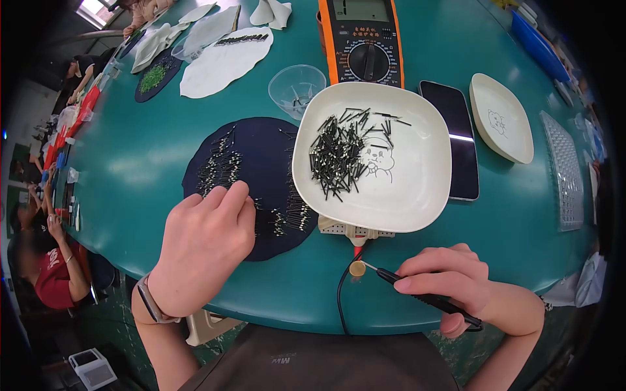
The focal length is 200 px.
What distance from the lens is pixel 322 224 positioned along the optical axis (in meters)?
0.20

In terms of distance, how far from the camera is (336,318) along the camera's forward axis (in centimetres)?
21.6

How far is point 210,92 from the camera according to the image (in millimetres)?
264

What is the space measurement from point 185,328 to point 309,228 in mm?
581

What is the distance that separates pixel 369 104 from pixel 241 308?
290 millimetres

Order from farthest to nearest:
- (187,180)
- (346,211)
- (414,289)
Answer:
(187,180)
(346,211)
(414,289)

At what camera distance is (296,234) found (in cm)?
22.6

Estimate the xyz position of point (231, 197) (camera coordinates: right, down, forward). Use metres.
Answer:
(-0.065, -0.011, 0.169)

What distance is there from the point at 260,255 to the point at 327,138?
151 mm

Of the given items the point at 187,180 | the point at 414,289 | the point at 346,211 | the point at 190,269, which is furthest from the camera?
the point at 187,180

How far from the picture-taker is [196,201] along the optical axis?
158mm

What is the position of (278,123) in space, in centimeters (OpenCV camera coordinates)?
(-3.4, -11.0, 24.0)

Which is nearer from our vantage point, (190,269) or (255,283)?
(190,269)

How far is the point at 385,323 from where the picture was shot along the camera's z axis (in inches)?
7.87

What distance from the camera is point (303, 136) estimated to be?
0.602 feet

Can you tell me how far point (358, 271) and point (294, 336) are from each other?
0.18m

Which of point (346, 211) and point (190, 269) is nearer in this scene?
point (190, 269)

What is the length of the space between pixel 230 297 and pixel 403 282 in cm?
20.8

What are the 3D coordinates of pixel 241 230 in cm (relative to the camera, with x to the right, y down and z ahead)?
(-5.2, 1.8, 15.9)

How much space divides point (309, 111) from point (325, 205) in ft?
0.31

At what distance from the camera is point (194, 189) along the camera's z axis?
25.2 centimetres

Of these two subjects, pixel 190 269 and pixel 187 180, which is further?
pixel 187 180

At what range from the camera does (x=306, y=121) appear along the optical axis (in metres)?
0.18
